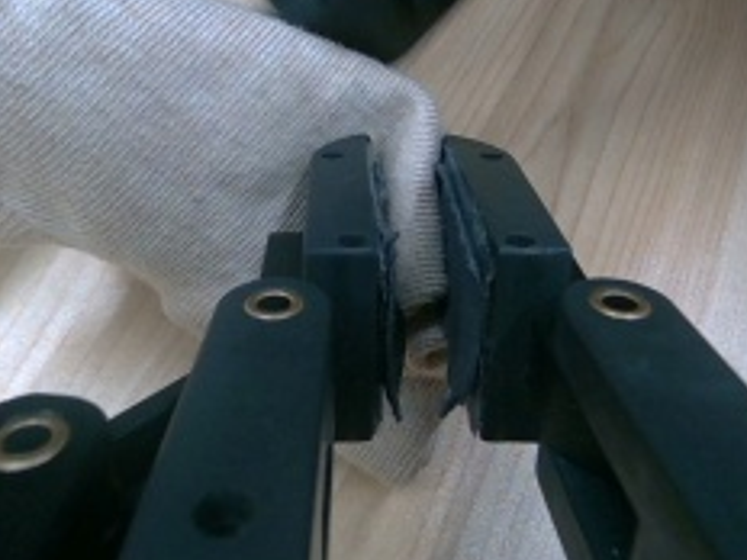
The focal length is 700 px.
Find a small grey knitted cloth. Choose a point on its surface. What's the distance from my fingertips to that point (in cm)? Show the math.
Where the fingertips would meet: at (420, 221), depth: about 11.2 cm
Small grey knitted cloth: at (143, 156), depth: about 8.5 cm
Forward = object depth - fingertip depth = 8.5 - 11.2 = -2.7 cm
Right of the fingertips: about -3.6 cm
Down from the fingertips: about -0.8 cm
Total distance = sqrt(forward^2 + right^2 + down^2) = sqrt((-2.7)^2 + (-3.6)^2 + (-0.8)^2) = 4.6 cm
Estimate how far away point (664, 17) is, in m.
0.178
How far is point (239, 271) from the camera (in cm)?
9.6
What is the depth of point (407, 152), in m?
0.092
